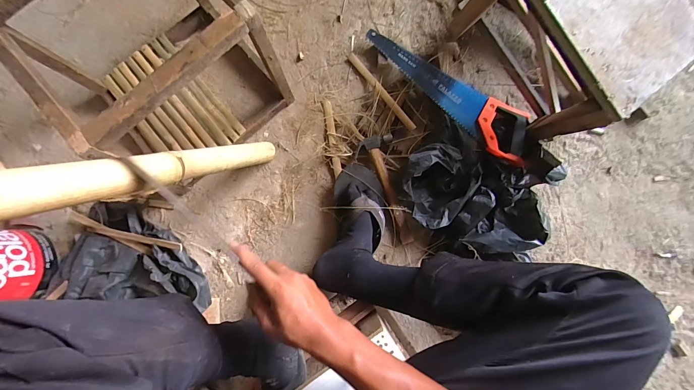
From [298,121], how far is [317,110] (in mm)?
48

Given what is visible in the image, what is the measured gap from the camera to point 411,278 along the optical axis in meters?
0.513

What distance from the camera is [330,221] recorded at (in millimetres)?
691

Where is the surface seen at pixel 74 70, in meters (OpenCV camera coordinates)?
(-0.534, -0.245, 0.607)

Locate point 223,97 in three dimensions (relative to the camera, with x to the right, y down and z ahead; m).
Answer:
(-0.283, -0.223, 0.708)

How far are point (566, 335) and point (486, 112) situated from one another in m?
0.472

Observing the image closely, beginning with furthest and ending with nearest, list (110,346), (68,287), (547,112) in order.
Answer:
(547,112) > (68,287) > (110,346)

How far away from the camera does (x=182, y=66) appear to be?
43.1cm

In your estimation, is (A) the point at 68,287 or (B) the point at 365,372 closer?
(B) the point at 365,372

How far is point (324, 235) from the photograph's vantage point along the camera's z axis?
695mm

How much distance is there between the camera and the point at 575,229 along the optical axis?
693 mm

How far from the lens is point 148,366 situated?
341 millimetres

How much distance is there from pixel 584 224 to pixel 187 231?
0.879m

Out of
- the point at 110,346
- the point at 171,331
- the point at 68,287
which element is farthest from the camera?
the point at 68,287

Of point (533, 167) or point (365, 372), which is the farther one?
point (533, 167)

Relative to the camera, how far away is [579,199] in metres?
0.701

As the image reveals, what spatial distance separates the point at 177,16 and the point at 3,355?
0.773m

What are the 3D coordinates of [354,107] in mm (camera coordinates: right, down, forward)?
(17, -201, 713)

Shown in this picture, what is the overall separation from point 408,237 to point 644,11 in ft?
1.808

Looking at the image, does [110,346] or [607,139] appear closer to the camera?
[110,346]

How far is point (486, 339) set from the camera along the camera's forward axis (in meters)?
0.419

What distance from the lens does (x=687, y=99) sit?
0.714 m

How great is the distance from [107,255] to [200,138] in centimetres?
30.0
